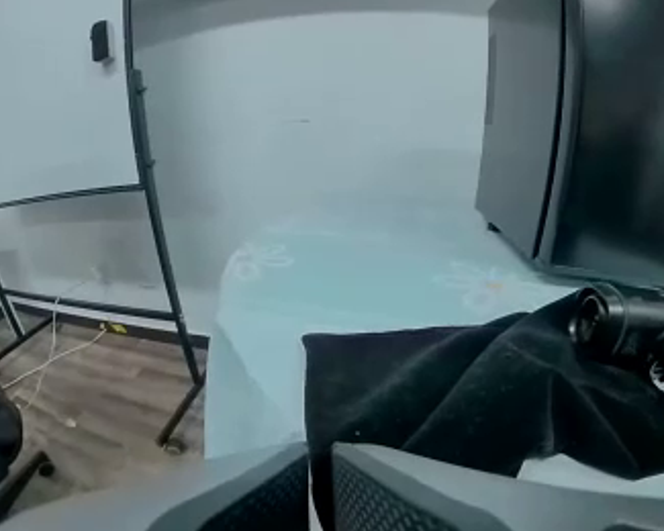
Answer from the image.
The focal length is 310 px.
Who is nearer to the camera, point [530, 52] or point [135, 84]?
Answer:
Point [530, 52] is closer to the camera.
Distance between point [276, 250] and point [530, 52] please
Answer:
approx 0.511 m
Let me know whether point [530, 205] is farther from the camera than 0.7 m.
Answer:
no
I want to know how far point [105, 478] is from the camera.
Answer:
0.706 m.
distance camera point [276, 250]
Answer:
The depth is 0.508 m.
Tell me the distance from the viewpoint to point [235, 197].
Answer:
Around 1.060 m.
